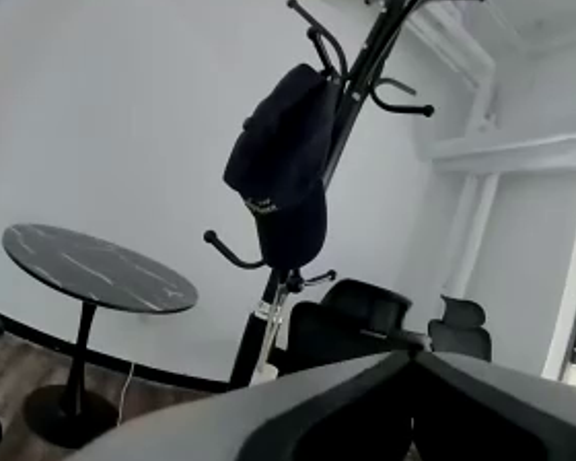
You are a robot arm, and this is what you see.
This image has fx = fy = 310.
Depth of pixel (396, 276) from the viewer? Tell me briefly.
It's 221 cm away.
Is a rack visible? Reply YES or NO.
YES.
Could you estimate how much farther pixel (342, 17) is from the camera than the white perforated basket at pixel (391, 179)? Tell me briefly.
I can't tell, because I don't see any white perforated basket.
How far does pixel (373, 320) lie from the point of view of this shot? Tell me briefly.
The camera is 102 cm from pixel (373, 320).
